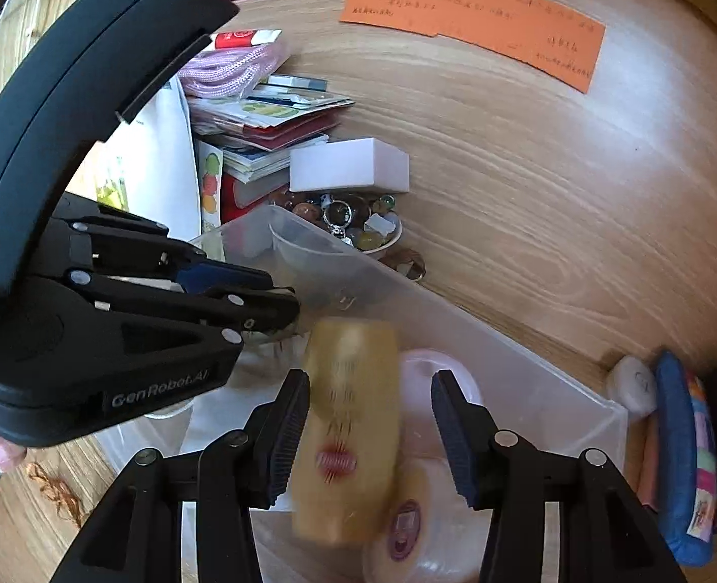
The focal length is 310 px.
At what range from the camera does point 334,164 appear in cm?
20.2

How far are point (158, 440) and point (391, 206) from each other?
0.770 feet

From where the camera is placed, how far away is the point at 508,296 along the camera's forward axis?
0.259m

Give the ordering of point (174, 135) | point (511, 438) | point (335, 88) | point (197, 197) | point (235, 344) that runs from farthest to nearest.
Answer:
point (335, 88) → point (197, 197) → point (174, 135) → point (235, 344) → point (511, 438)

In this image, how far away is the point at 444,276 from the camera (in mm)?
282

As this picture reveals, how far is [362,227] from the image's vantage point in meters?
0.226

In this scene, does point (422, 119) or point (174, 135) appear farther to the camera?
point (422, 119)

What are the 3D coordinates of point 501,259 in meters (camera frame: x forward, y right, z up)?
(0.246, 0.122, 0.028)

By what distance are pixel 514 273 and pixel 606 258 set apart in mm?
85

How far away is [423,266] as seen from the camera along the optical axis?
0.278 meters

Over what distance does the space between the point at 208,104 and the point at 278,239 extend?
11.7 cm

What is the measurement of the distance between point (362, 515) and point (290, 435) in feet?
0.167

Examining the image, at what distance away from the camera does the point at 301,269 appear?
21.9 cm

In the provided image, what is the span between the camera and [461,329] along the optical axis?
0.153 meters

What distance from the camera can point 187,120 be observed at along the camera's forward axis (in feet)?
0.533

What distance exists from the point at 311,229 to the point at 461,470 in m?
0.161

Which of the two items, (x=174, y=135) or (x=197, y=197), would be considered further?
(x=197, y=197)

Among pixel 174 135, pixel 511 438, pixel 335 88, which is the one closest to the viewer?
pixel 511 438

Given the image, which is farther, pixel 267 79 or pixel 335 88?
pixel 335 88

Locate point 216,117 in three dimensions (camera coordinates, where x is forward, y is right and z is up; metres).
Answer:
(0.174, -0.097, 0.118)

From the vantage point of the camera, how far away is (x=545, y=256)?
0.223 meters

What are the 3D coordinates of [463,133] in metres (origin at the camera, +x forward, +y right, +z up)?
(0.209, 0.079, 0.122)

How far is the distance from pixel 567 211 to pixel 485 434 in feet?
0.666
